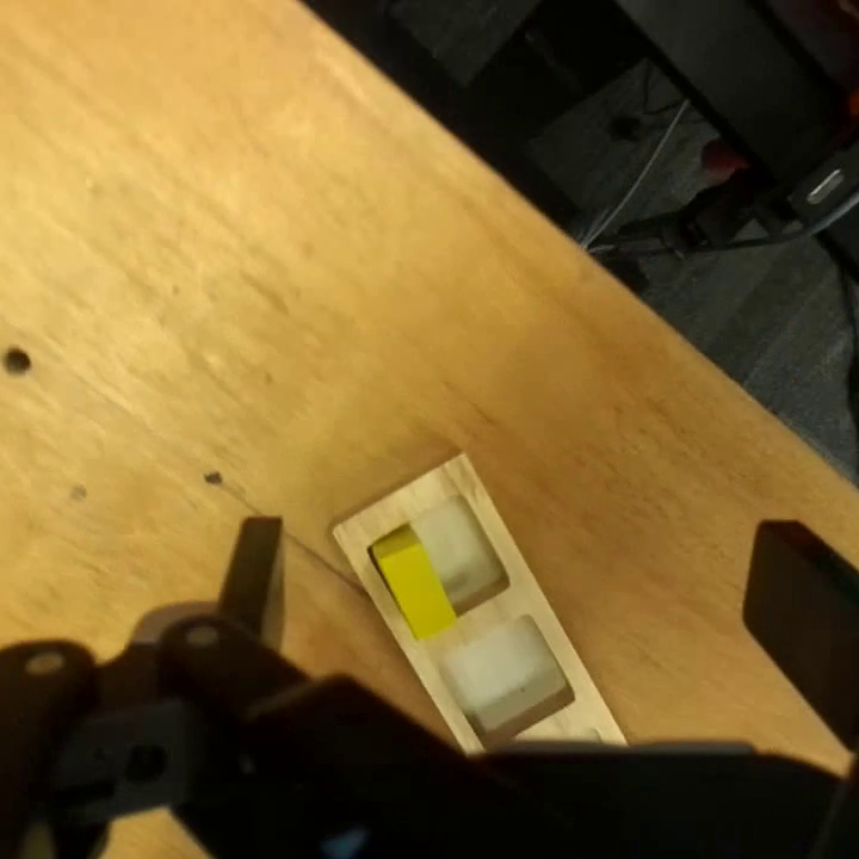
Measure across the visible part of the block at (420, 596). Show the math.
Real size ≈ 3.9 cm
Edges: (388, 535), (440, 633)
Size in the image = √((440 − 388)² + (633 − 535)²) = 111 px
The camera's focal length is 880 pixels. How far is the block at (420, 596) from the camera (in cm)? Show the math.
Distance from the camera = focal length × real size / size in the image = 880 × 3.9 / 111 = 30.9 cm
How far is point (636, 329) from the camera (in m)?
0.310
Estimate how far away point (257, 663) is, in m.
0.109
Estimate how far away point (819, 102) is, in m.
0.430
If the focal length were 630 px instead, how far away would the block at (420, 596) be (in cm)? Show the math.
Distance from the camera = focal length × real size / size in the image = 630 × 3.9 / 111 = 22.1 cm
